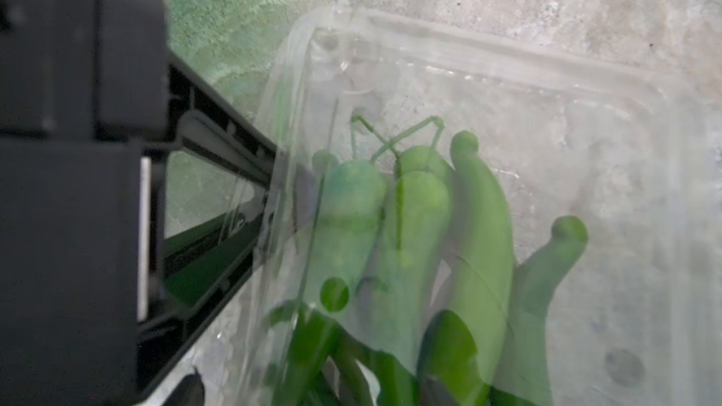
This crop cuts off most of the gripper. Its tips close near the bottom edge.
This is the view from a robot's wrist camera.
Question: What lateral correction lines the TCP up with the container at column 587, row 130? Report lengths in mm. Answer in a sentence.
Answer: Relative to the jaws, the side-to-side position of the container at column 587, row 130 is 132 millimeters to the right.

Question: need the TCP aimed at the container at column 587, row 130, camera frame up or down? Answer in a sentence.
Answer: To point straight at the container at column 587, row 130, the robot's hand shifts in its camera picture up.

